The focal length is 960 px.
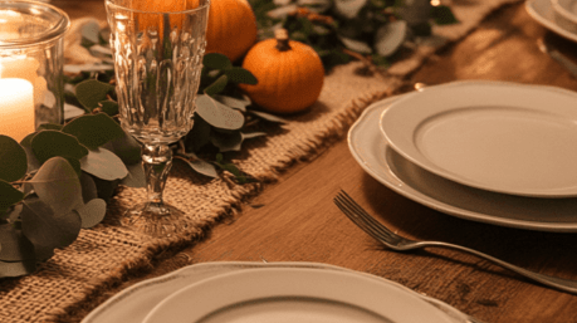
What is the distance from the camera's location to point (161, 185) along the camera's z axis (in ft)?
2.83

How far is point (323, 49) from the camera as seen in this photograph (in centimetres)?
126

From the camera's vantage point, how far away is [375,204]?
3.10 ft

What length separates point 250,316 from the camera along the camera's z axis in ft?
2.27

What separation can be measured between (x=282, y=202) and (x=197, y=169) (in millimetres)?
91

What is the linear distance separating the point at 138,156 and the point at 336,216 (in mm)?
195

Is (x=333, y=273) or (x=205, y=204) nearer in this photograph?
(x=333, y=273)

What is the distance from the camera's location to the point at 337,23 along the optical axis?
1291 millimetres

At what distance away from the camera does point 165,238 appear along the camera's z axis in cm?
84

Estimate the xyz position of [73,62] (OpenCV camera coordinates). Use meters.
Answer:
(-0.27, -0.13, 1.19)

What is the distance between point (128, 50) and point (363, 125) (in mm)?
316

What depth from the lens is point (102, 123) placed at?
87cm

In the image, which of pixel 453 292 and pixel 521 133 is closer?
pixel 453 292

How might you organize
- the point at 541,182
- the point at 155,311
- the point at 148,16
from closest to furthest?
the point at 155,311 < the point at 148,16 < the point at 541,182

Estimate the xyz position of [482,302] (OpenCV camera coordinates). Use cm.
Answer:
(16, 11, 80)

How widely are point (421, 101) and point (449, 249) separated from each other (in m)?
0.25

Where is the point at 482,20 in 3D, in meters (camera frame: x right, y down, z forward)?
(0.29, -0.21, 1.48)

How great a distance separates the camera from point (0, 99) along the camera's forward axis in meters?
0.87

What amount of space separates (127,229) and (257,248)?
0.12m

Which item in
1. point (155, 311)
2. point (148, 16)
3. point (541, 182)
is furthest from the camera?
point (541, 182)

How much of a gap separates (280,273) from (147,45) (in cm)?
22

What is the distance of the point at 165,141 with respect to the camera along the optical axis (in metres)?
0.83

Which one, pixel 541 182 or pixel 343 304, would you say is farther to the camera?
pixel 541 182
